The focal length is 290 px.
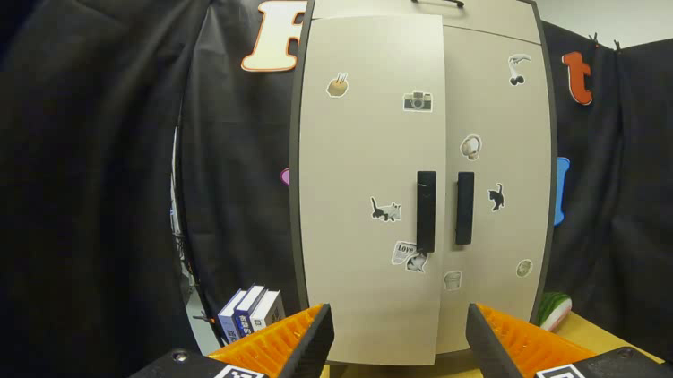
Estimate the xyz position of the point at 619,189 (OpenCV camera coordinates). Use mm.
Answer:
(1124, 10, 732)

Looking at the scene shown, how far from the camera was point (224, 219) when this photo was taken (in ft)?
2.807

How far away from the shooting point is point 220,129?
2.713ft

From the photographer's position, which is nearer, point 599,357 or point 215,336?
point 599,357

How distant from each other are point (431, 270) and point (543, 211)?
263 mm

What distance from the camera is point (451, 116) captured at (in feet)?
1.480

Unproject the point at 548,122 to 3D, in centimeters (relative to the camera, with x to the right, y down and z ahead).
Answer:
(41.1, -15.3, 43.6)

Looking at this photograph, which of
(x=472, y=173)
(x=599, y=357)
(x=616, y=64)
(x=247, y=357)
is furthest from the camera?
(x=616, y=64)

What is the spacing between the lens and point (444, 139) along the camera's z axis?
0.443m

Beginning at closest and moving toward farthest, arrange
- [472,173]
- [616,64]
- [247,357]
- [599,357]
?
[599,357] < [247,357] < [472,173] < [616,64]

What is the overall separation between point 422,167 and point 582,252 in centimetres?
94.5

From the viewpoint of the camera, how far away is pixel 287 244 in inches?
34.65

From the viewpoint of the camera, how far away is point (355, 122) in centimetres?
45.9

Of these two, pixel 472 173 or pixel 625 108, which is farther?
pixel 625 108

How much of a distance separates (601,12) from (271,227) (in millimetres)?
2483

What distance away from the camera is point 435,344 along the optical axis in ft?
1.554

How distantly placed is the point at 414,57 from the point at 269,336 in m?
0.490

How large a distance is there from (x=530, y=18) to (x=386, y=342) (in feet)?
2.840

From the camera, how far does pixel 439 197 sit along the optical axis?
1.438 feet

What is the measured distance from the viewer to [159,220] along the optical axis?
2.386 ft

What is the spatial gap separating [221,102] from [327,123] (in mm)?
533

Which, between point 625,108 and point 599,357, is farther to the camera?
point 625,108

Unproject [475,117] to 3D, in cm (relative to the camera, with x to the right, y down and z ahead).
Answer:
(24.0, -14.5, 44.7)
